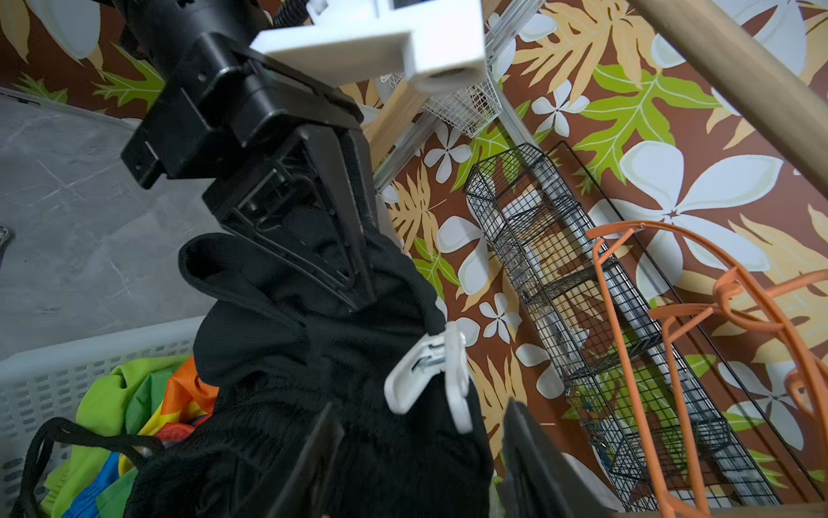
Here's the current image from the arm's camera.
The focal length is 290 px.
how far do the fingers have to go forward to get to the fabric near (289, 353)
(in inches) Answer in a sentence.
=> The fabric near (289, 353) is 2.4 inches ahead.
Tell me the sideways offset of the fabric near (289, 353) relative to the end effector. (in inches) Tell me briefly.
=> Maybe 2.9 inches left.
